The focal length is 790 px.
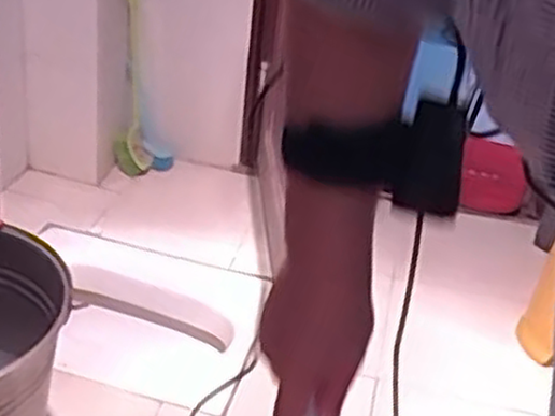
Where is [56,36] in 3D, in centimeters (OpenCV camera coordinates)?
(-48.3, -37.6, 167.9)

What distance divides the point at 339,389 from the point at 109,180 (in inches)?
53.54

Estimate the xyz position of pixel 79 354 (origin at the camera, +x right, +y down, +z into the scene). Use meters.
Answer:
(-0.359, 0.265, 1.424)

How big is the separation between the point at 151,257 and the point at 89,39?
0.48 metres

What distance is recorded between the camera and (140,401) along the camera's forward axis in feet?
4.06

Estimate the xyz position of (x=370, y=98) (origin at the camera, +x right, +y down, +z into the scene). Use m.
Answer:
(0.053, -0.064, 0.466)

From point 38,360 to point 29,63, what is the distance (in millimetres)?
961

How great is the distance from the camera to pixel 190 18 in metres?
1.75

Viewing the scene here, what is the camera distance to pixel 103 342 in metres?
1.45

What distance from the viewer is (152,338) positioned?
146.9 centimetres

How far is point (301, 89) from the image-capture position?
0.47 metres

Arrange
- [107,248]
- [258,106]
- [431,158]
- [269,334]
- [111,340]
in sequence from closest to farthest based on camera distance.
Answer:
[431,158] < [269,334] < [111,340] < [107,248] < [258,106]

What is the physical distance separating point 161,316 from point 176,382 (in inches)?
5.56

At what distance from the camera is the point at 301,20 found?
458 millimetres

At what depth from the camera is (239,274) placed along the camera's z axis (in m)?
1.60

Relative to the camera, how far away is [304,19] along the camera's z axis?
0.46 meters

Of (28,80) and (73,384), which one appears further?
(28,80)

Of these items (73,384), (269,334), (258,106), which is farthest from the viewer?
(258,106)

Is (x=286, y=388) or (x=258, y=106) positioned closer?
(x=286, y=388)

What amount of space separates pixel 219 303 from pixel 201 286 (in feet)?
0.21

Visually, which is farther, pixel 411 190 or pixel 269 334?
pixel 269 334

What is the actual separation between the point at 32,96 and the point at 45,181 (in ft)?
0.63

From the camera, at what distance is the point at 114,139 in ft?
5.95
